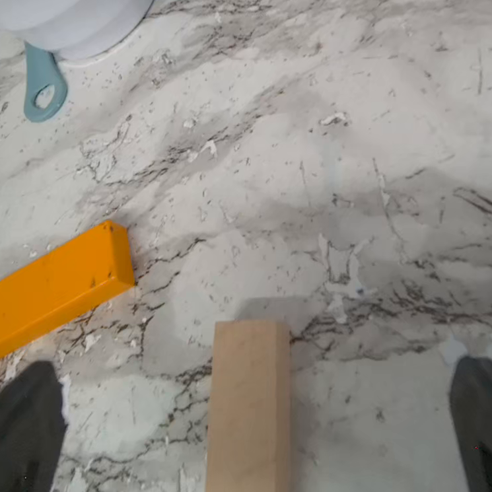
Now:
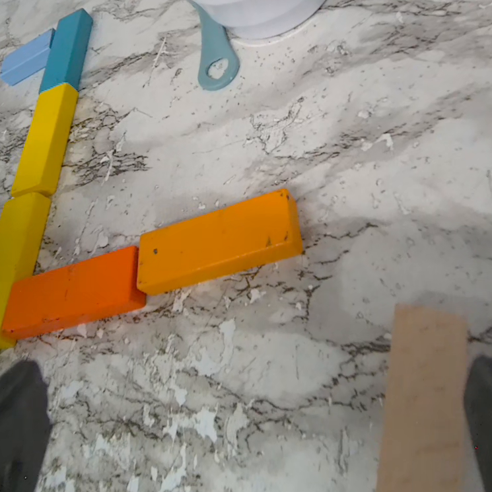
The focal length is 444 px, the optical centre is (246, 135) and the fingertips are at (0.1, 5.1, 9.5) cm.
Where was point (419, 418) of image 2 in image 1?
[239, 441]
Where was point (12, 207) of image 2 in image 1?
out of view
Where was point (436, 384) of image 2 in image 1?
[252, 400]
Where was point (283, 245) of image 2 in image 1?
[109, 282]
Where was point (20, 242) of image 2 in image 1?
out of view
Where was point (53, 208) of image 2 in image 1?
out of view
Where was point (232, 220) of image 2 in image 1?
[57, 265]
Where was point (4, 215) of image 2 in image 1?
out of view
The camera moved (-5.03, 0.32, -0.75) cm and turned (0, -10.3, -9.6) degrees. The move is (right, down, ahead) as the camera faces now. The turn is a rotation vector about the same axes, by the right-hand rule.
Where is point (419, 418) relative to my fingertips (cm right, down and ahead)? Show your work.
Same point in image 1: (239, 441)
Lens distortion: small
Without the rotation = (239, 441) rotated by (0, 10.3, 9.6) degrees = (268, 443)
Shift in x = 268 - 419 = -151 px
Pixels from centre = 268 - 246 = 22 px
Depth = (focal length * move right - pixels from centre * move ahead) / shift = (444 * (-5.03) - 22 * (-0.75)) / (-151) = (-2233.32 - (-16.5)) / (-151) = -2216.82 / (-151) = 14.7 cm
Right of the camera ≈ 5.7 cm
Down from the camera ≈ 8.8 cm
Offset = (right, down, depth) - fingertips = (5.7, 8.8, 14.7) - (0.1, 5.1, 9.5) = (5.6, 3.7, 5.2) cm
Between the fingers? no
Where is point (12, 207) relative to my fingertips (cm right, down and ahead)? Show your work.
Same point in image 1: out of view, so can't triangulate
Estimated depth ≈ 30.6 cm
Right of the camera ≈ -16.2 cm
Down from the camera ≈ 4.6 cm
Offset = (right, down, depth) - fingertips = (-16.2, 4.6, 30.6) - (0.1, 5.1, 9.5) = (-16.3, -0.5, 21.1) cm
Between the fingers? no
